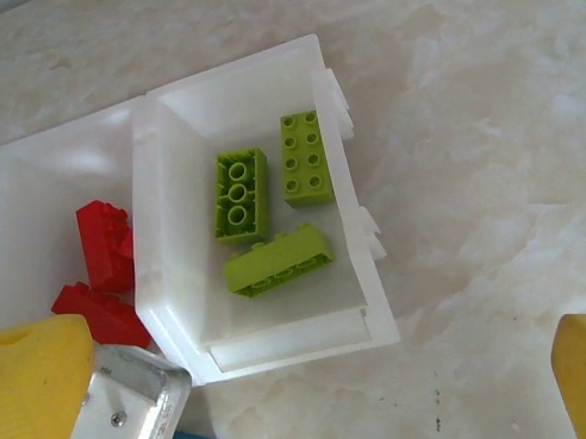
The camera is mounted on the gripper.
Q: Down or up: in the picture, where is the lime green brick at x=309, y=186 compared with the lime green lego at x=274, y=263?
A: up
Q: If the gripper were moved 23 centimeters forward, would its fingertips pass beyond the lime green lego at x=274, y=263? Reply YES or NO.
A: YES
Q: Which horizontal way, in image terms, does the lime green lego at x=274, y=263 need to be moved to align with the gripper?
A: right
